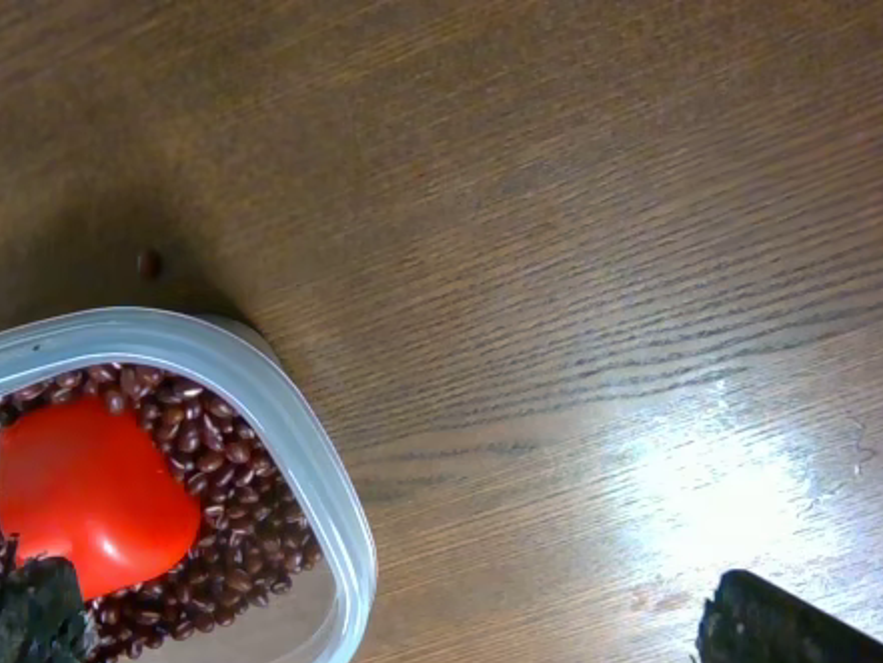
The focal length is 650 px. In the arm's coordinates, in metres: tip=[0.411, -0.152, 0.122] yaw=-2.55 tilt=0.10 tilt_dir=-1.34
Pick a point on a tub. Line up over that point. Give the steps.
Tub: at (335, 499)
Going straight down, the gripper lands at: (390, 337)
Offset right in the picture ≈ -0.014 m
Offset up in the picture ≈ -0.019 m
Picture right, in the arm's axes = (cos(yaw), sin(yaw)) = (cos(-2.55), sin(-2.55)) = (-0.830, -0.558)
Picture up, in the arm's axes = (-sin(yaw), cos(yaw)) = (0.558, -0.830)
Move = offset right × picture right + offset up × picture up = -0.014 × (-0.830, -0.558) + (-0.019) × (0.558, -0.830) = (0.001, 0.024) m
Target = tip + move = (0.411, -0.152) + (0.001, 0.024) = (0.412, -0.128) m
Length of the move = √(0.001² + 0.024²) = 0.024 m
Lined up to begin with (within 0.02 m)? 0.024 ≥ 0.02, so no
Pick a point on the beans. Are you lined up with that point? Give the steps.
Beans: at (219, 509)
Going straight down, the gripper lands at: (390, 337)
Offset right in the picture ≈ -0.051 m
Offset up in the picture ≈ -0.039 m
Picture right, in the arm's axes = (cos(yaw), sin(yaw)) = (cos(-2.55), sin(-2.55)) = (-0.830, -0.558)
Picture up, in the arm's axes = (-sin(yaw), cos(yaw)) = (0.558, -0.830)
Move = offset right × picture right + offset up × picture up = -0.051 × (-0.830, -0.558) + (-0.039) × (0.558, -0.830) = (0.021, 0.061) m
Target = tip + move = (0.411, -0.152) + (0.021, 0.061) = (0.432, -0.091) m
Length of the move = √(0.021² + 0.061²) = 0.065 m
Lined up (within 0.02 m)? 0.065 ≥ 0.02, so no
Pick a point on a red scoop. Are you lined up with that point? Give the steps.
Red scoop: at (87, 497)
Going straight down, the gripper lands at: (390, 337)
Offset right in the picture ≈ -0.079 m
Offset up in the picture ≈ -0.025 m
Picture right, in the arm's axes = (cos(yaw), sin(yaw)) = (cos(-2.55), sin(-2.55)) = (-0.830, -0.558)
Picture up, in the arm's axes = (-sin(yaw), cos(yaw)) = (0.558, -0.830)
Move = offset right × picture right + offset up × picture up = -0.079 × (-0.830, -0.558) + (-0.025) × (0.558, -0.830) = (0.052, 0.065) m
Target = tip + move = (0.411, -0.152) + (0.052, 0.065) = (0.463, -0.087) m
Length of the move = √(0.052² + 0.065²) = 0.083 m
Lined up (within 0.02 m)? 0.083 ≥ 0.02, so no
